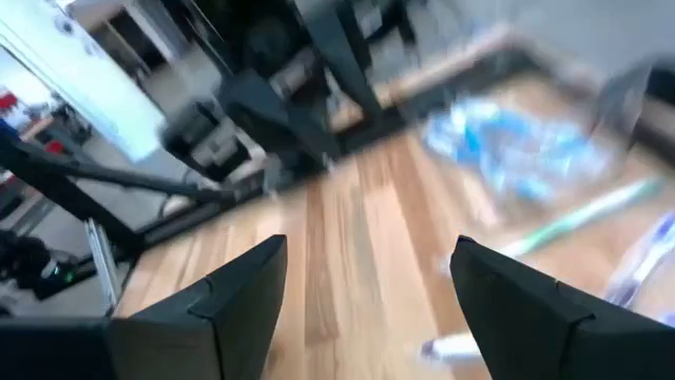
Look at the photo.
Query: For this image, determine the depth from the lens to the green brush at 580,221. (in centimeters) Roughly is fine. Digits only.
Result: 29
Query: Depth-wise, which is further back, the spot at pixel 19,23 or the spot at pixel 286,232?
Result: spot at pixel 19,23
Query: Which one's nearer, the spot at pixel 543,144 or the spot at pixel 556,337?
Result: spot at pixel 556,337
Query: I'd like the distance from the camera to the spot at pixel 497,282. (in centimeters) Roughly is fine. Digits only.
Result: 8
